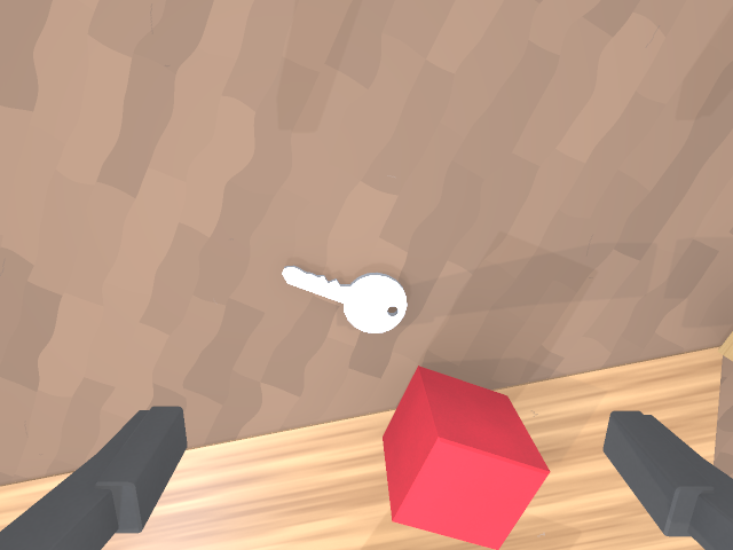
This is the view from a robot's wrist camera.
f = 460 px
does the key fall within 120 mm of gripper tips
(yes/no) yes
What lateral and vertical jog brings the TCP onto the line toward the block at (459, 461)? right 21 mm and down 26 mm
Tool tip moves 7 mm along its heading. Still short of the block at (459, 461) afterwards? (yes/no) yes
